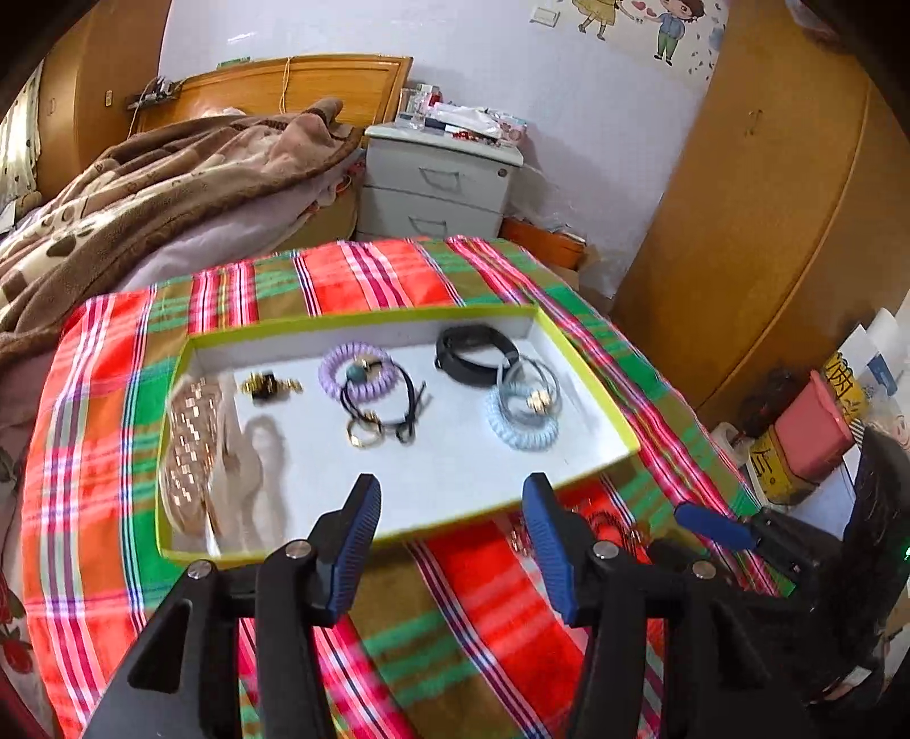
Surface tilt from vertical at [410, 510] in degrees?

89

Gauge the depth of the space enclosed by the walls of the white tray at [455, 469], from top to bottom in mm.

30

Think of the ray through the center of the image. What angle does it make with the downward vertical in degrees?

46

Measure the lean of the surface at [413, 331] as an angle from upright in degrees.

16

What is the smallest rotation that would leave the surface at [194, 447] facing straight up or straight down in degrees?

2

